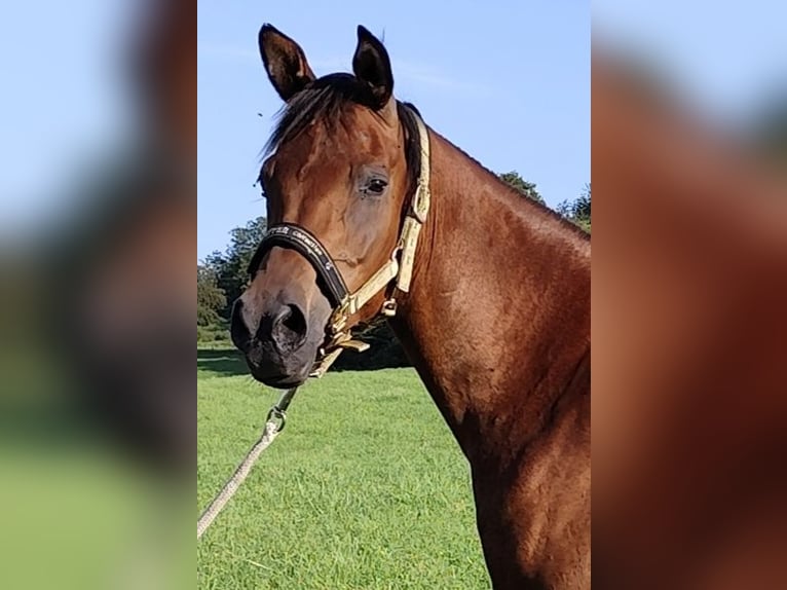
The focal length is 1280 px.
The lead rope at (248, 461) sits 265 cm from the camera.
